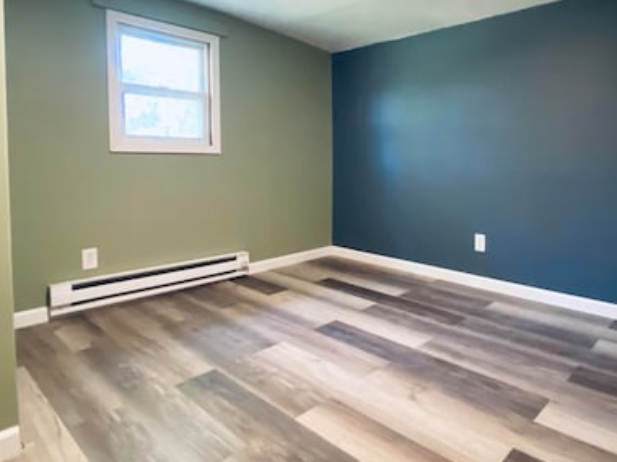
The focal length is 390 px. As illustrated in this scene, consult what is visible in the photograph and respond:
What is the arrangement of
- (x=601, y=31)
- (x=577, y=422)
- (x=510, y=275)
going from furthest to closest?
1. (x=510, y=275)
2. (x=601, y=31)
3. (x=577, y=422)

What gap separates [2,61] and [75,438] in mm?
1297

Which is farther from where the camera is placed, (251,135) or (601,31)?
(251,135)

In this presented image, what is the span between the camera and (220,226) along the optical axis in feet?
11.1

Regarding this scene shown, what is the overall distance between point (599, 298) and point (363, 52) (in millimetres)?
2830

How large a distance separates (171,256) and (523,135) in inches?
108

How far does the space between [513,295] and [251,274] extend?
2.15 metres

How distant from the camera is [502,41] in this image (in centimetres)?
244

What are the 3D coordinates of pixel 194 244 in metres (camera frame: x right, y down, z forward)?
(-0.82, 0.07, 3.30)

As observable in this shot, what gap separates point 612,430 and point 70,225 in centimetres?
307

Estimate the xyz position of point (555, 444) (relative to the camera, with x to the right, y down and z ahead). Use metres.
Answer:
(0.86, 0.73, 1.28)

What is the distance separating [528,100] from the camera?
2.36 metres

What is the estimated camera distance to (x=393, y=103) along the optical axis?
328 cm

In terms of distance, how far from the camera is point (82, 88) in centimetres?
272

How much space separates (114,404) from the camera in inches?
72.4

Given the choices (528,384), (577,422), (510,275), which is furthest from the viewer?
(510,275)

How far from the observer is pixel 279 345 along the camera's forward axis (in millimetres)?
2208

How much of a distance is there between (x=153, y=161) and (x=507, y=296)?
274cm

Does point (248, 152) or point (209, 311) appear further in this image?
point (248, 152)

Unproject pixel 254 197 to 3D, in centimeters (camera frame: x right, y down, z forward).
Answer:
(-42, -32, 354)

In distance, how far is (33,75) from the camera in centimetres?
258

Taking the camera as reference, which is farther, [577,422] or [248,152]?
[248,152]

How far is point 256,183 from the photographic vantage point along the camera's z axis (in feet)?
11.6
